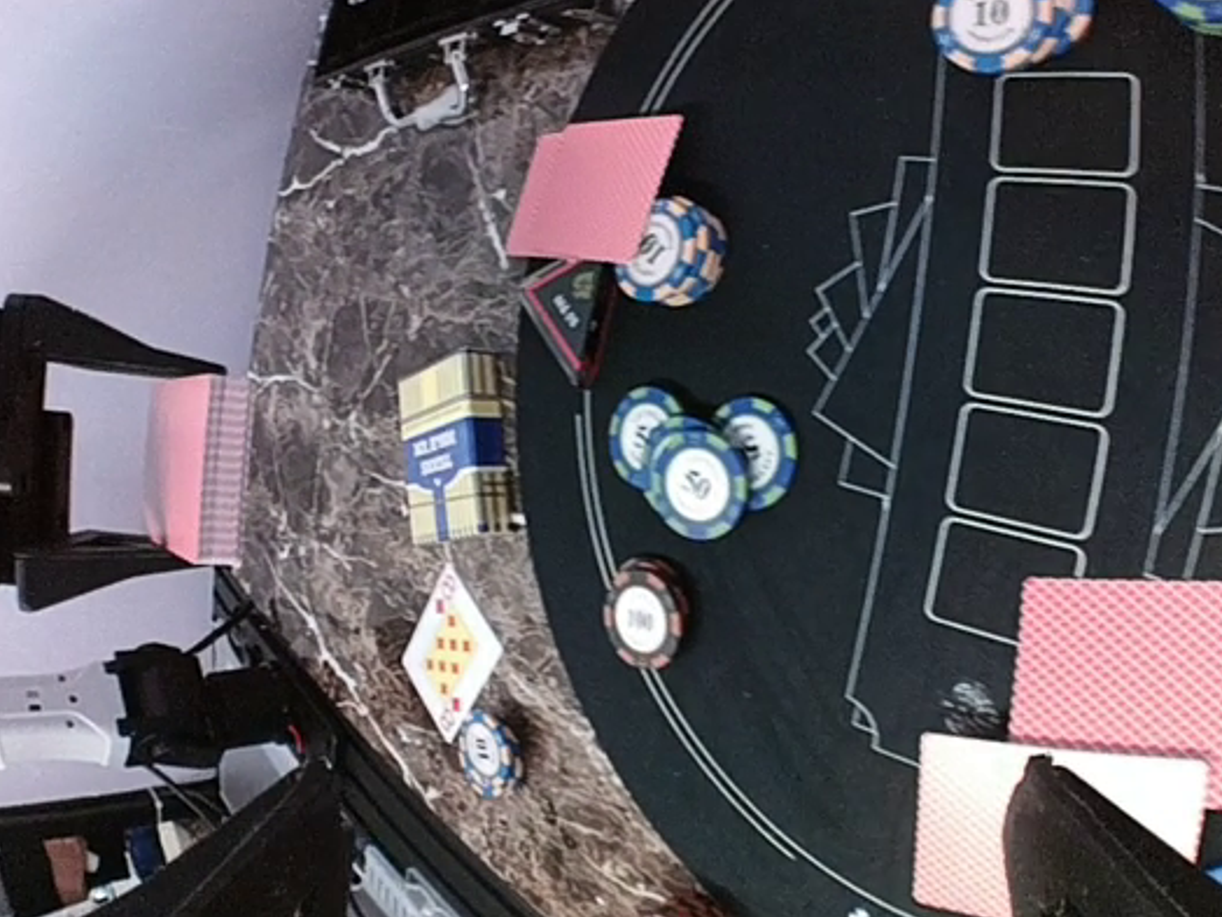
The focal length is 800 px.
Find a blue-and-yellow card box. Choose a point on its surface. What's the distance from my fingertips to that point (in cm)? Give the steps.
Where the fingertips would meet: at (678, 824), depth ≈ 9.4 cm
Blue-and-yellow card box: at (460, 486), depth ≈ 37.3 cm
Forward = object depth - fingertip depth = 37.3 - 9.4 = 27.9 cm
Right of the fingertips ≈ -10.3 cm
Down from the fingertips ≈ -2.0 cm
Total distance = √(forward² + right² + down²) = √(27.9² + (-10.3)² + (-2.0)²) = 29.8 cm
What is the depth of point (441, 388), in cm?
38.6
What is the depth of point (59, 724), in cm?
39.0
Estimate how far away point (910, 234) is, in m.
0.25
